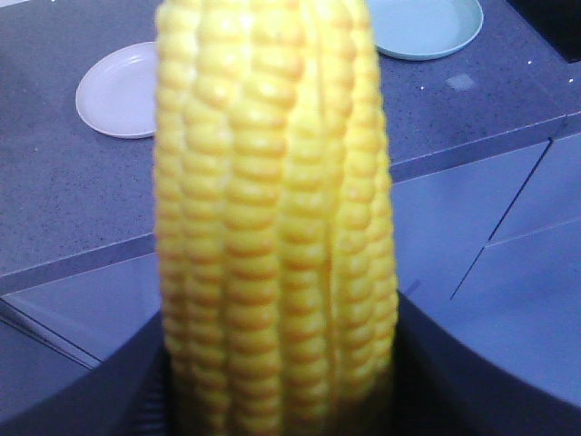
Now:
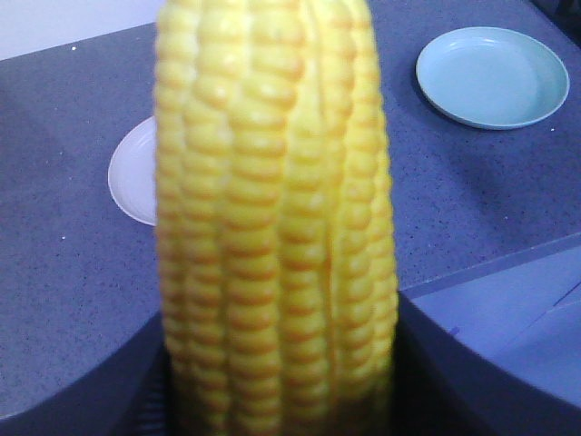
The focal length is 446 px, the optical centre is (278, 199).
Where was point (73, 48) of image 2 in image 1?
[52, 0]
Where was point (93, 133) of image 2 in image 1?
[66, 67]
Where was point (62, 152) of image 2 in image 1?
[37, 83]
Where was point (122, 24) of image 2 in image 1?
out of view
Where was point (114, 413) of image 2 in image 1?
on the gripper
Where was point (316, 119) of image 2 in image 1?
moved
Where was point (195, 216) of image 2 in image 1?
moved
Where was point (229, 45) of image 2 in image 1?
moved
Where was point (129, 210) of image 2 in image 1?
[93, 124]
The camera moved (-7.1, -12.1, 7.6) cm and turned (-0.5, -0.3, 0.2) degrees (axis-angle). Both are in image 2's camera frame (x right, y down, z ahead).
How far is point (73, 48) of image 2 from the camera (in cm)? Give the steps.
Same point in image 1: (52, 0)
Lens distortion: small
With the camera's turn undone = (52, 0) rotated by (0.5, 0.3, -0.2) degrees = (53, -3)
Disparity in y = -3 - 48 = -51 px
Pixels from centre = -3 - 199 = -202 px
Depth = (focal length * move down - pixels from centre * move ahead) / disparity = (446 * (-12.1) - (-202) * 7.6) / (-51) = (-5396.6 - (-1535.2)) / (-51) = -3861.4 / (-51) = 75.7 cm
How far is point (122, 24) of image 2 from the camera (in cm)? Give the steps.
Same point in image 1: out of view, so can't triangulate
Depth by eye ~ 77.5 cm
